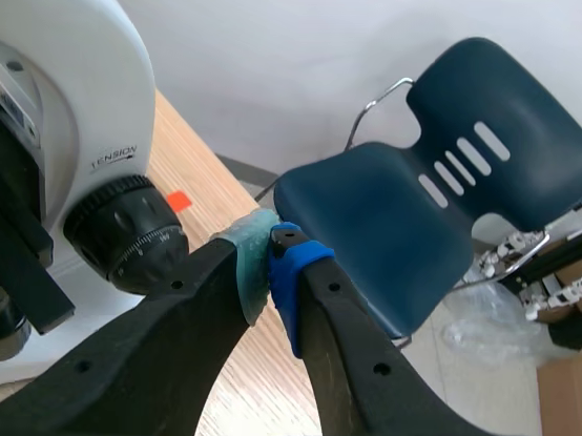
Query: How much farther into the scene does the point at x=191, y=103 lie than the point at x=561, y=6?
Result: 291 mm.
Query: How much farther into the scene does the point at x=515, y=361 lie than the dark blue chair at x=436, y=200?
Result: 451 mm.
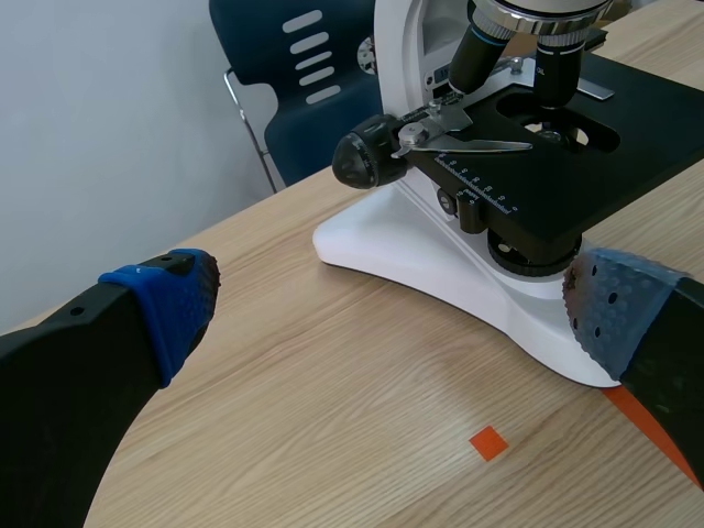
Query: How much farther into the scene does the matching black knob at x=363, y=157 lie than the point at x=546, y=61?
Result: 113 mm.
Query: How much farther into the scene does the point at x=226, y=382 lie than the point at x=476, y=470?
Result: 94 mm.
